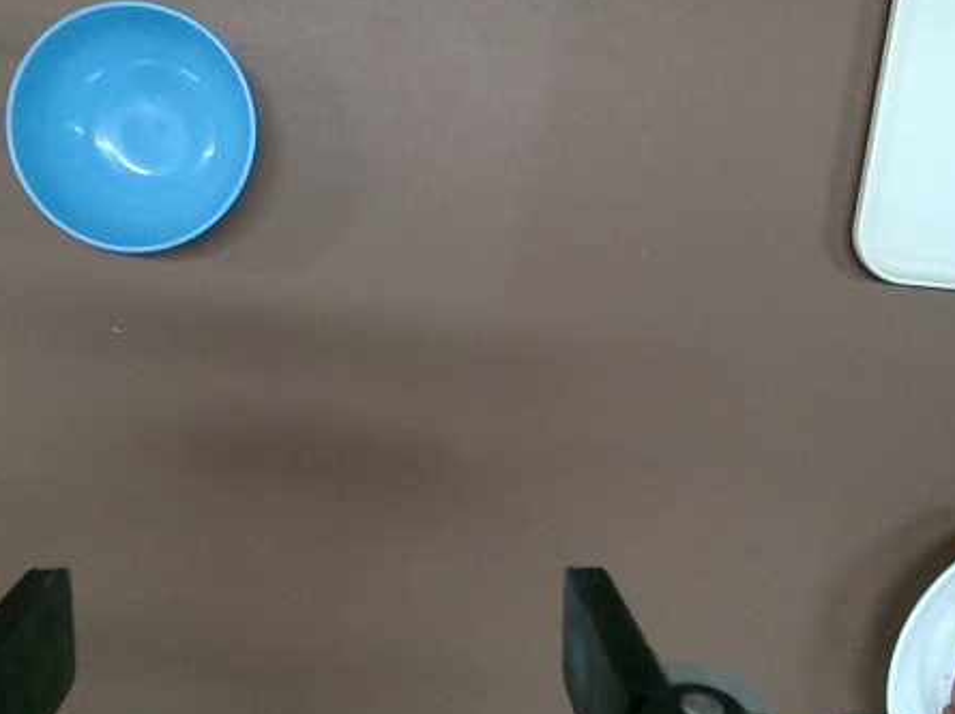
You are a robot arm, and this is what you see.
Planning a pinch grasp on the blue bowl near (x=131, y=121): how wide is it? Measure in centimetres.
about 13.1 cm
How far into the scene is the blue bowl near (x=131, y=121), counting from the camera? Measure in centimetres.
about 48.3 cm
